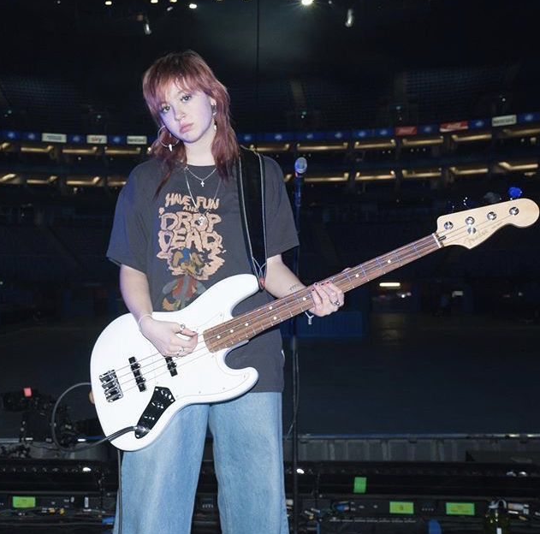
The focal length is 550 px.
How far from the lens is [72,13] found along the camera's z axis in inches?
823

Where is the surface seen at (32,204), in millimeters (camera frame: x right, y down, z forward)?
(-14495, -3793, 33703)

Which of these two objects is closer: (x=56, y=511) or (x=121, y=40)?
(x=56, y=511)

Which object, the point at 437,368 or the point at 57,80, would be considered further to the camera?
the point at 57,80

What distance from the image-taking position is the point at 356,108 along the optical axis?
35.5 m

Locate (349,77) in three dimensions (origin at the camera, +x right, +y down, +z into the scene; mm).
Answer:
(4662, -11106, 32388)

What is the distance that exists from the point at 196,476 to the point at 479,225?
1.52m

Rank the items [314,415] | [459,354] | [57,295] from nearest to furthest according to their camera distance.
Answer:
[314,415]
[459,354]
[57,295]

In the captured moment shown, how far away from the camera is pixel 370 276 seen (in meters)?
2.26

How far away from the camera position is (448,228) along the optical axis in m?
2.29

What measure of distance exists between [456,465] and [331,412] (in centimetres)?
414

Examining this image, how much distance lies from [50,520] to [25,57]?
2764 centimetres

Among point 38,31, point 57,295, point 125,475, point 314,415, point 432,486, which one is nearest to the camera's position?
point 125,475

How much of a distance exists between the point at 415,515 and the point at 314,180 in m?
34.6

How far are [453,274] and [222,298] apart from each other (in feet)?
95.2

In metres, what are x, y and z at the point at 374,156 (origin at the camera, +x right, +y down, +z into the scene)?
(6.93, -7.36, 36.70)

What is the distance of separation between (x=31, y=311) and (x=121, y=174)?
1371 cm

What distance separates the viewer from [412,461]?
3641 mm

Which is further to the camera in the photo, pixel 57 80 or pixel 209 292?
pixel 57 80

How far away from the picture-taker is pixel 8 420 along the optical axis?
7.32 metres

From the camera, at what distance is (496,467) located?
3548 mm

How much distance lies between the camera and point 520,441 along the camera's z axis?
4.52 metres

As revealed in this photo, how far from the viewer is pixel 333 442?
451cm
